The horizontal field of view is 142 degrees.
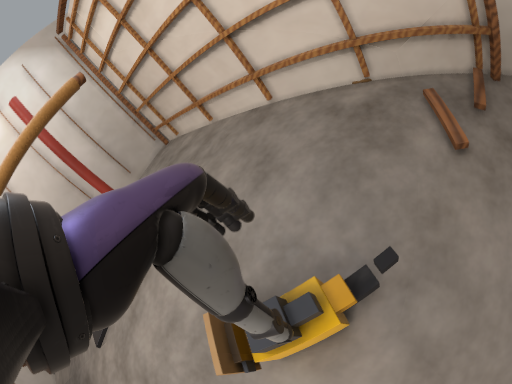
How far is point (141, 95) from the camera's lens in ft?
6.212

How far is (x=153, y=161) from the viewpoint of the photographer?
2.452m

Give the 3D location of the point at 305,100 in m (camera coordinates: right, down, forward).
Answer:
(0.315, -0.582, 1.201)

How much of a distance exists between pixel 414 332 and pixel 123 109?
3.075 metres

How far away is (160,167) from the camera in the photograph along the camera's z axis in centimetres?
207.3

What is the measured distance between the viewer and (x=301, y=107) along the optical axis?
46.18 inches

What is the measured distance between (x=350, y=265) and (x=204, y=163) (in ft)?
3.923

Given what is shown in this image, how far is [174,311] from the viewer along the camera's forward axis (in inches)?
29.87

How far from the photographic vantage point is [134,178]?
2348 millimetres

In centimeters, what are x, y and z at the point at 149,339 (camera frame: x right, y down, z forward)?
(-51.2, 70.9, 72.2)

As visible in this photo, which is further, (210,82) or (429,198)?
(210,82)

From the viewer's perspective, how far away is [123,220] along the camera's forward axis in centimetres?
8.8

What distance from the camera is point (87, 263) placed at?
62 millimetres

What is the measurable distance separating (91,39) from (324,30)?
2.346 m

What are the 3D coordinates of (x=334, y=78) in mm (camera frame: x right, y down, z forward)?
(477, -690, 1064)

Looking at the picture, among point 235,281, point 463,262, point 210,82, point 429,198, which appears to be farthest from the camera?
point 210,82

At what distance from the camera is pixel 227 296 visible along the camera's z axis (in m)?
0.135

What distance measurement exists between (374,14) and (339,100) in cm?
53.8

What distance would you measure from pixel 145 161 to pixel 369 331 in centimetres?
281.9

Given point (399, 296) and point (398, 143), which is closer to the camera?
point (399, 296)

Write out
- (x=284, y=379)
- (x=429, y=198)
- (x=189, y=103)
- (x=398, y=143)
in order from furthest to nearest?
1. (x=189, y=103)
2. (x=398, y=143)
3. (x=429, y=198)
4. (x=284, y=379)

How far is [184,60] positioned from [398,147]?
158.0 cm

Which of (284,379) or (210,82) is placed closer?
(284,379)
